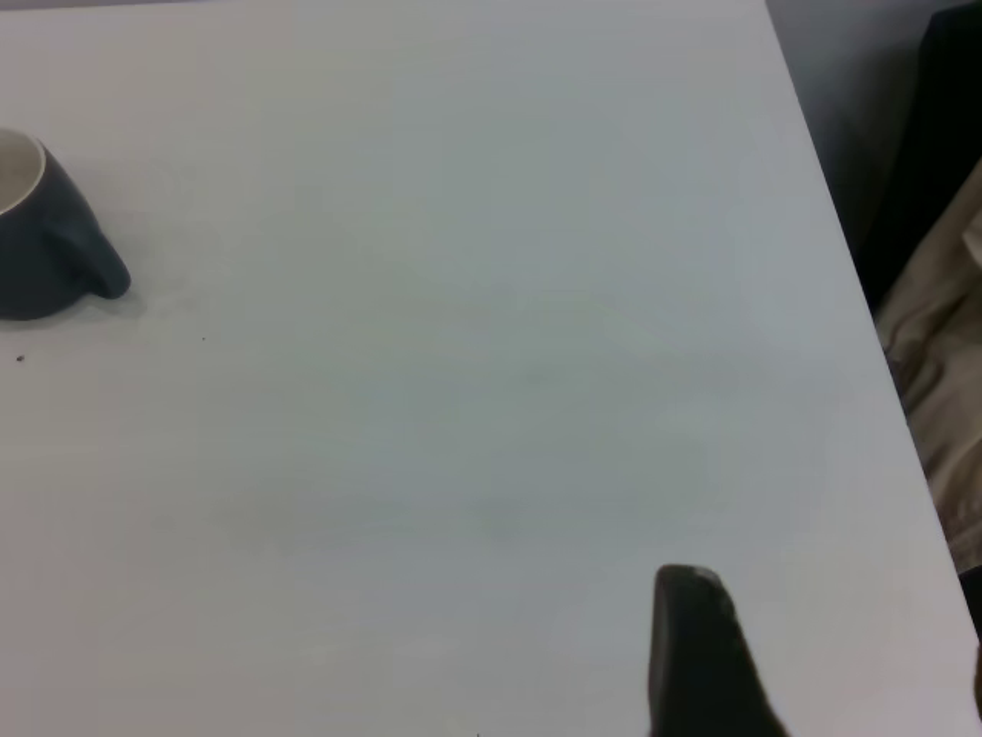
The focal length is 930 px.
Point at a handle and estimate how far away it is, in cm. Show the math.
Pixel: (94, 254)
Edges: (77, 264), (108, 241)
Apparent size = √((108 − 77)² + (264 − 241)²) = 39 px
Actual size ≈ 2.4 cm
Distance from the camera = focal length × actual size / apparent size = 930 × 2.4 / 39 = 57.2 cm
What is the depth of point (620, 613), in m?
0.48
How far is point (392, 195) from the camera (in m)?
0.64
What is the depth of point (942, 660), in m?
0.47
